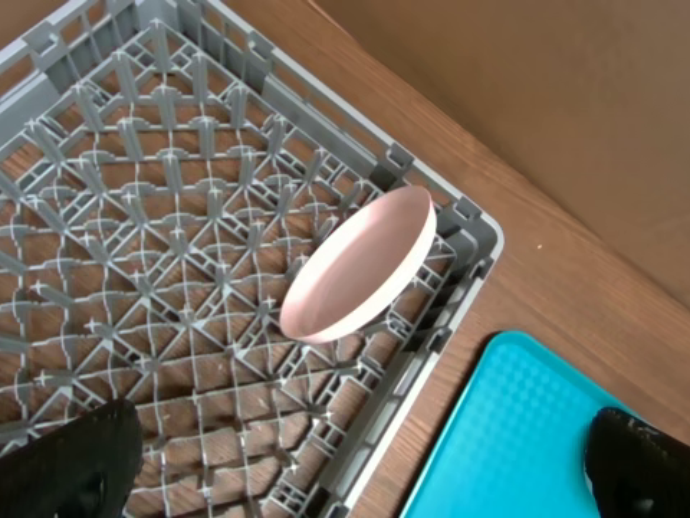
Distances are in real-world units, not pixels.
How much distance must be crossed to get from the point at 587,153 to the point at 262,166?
1.331 feet

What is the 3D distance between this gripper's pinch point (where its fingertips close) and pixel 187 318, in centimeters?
42.7

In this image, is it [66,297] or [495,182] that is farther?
[495,182]

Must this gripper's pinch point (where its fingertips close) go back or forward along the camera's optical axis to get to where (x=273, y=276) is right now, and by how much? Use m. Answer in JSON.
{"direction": "forward", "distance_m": 0.426}

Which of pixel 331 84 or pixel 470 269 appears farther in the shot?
pixel 331 84

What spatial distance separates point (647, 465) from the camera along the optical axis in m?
0.07

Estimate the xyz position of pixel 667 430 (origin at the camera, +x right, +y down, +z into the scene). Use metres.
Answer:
(0.449, 0.239, 0.622)

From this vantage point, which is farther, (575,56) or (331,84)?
(331,84)

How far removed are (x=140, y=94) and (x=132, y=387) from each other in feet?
1.07

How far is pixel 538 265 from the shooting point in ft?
2.09

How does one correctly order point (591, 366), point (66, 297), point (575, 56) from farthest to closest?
point (591, 366), point (575, 56), point (66, 297)

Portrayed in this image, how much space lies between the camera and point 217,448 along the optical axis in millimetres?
473

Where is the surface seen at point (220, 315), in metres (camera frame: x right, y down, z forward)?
(-0.131, 0.060, 0.498)

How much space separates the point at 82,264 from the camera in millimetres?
477

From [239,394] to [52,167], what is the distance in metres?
0.30

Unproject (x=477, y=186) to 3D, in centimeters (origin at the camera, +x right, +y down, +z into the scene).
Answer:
(18.6, -10.1, 64.3)

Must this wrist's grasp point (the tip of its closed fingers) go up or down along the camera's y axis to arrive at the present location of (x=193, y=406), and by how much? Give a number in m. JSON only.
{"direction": "down", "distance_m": 0.115}

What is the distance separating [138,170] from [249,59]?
17.1 centimetres

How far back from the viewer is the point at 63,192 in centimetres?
48.8

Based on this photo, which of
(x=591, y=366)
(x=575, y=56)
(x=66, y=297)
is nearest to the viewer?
(x=66, y=297)

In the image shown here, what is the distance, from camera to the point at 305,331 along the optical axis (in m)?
0.41

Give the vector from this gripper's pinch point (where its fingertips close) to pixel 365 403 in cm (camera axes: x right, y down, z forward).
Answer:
(2.0, 12.6, 42.1)

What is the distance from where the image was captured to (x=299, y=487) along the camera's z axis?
48.1 cm

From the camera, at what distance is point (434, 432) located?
1.768 feet

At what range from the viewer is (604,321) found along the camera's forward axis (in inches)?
25.24

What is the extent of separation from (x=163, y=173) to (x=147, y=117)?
0.07 metres
